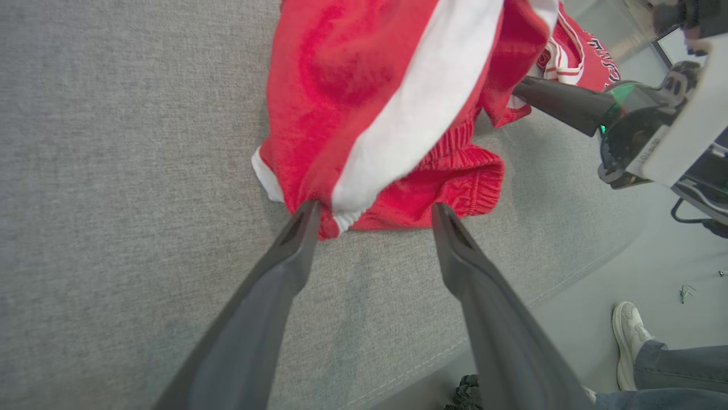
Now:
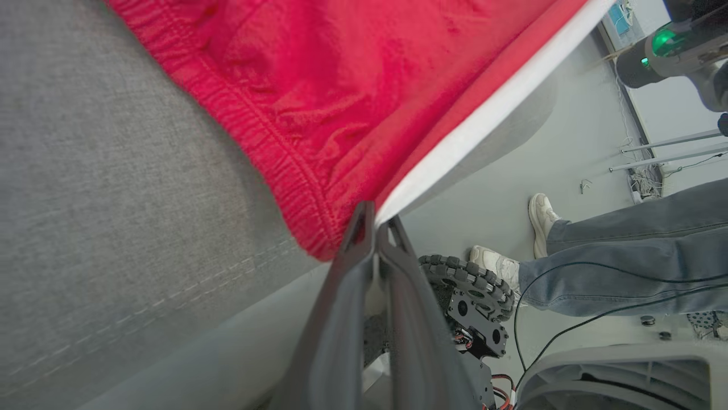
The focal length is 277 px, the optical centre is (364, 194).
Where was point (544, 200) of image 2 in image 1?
[633, 312]
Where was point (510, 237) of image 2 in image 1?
[588, 356]
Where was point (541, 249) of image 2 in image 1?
[626, 374]
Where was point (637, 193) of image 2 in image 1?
out of view
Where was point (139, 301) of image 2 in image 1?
out of view
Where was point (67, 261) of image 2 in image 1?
out of view
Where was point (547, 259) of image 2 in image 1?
[634, 396]
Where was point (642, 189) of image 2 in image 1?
out of view
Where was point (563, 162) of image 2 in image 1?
[657, 262]
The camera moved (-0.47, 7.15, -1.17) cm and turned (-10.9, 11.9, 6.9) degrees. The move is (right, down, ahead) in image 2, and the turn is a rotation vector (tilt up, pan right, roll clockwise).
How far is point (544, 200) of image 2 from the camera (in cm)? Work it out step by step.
Same point in image 1: (633, 312)
Lens distortion: too large to triangulate
Depth by eye: about 93.3 cm
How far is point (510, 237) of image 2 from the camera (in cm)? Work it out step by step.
Same point in image 1: (588, 356)
Lens distortion: too large to triangulate
Depth by eye: about 82.6 cm
